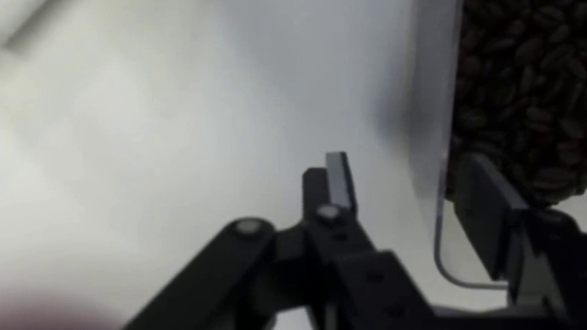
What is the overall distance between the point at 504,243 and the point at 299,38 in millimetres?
102

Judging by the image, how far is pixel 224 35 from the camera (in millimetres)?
194

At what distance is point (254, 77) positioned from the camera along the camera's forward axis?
201mm

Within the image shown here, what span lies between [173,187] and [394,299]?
0.14m

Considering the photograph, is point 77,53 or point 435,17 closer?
point 435,17

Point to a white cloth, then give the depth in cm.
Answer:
[2, 13], 17.1 cm

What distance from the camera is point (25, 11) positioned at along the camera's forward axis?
0.568ft

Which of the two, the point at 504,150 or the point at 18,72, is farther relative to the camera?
the point at 18,72

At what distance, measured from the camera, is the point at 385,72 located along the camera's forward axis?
20.2 cm

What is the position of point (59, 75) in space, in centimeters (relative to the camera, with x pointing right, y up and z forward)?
(-8.7, 3.3, 19.8)

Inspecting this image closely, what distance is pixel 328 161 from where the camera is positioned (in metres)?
0.16

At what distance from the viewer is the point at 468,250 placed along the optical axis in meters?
0.23

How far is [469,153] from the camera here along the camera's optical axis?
0.549ft

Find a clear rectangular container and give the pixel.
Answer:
[435, 49]

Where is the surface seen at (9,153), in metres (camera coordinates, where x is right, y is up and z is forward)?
(-0.111, 0.005, 0.212)

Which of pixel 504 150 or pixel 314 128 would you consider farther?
pixel 314 128

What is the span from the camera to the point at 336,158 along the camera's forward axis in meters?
0.16

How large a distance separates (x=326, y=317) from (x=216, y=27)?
0.12 m

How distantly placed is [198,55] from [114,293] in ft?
0.38
